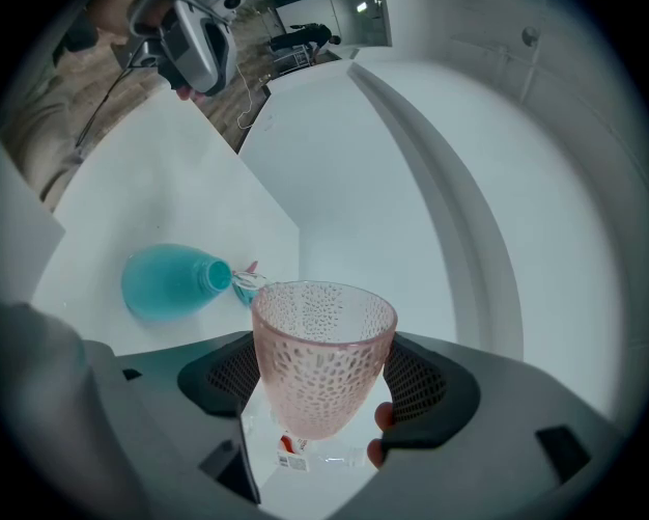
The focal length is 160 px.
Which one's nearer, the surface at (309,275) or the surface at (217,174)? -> The surface at (217,174).
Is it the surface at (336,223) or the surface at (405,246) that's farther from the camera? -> The surface at (336,223).
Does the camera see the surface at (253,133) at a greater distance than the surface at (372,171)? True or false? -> True.
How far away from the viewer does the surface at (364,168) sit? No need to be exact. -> 0.78 meters.
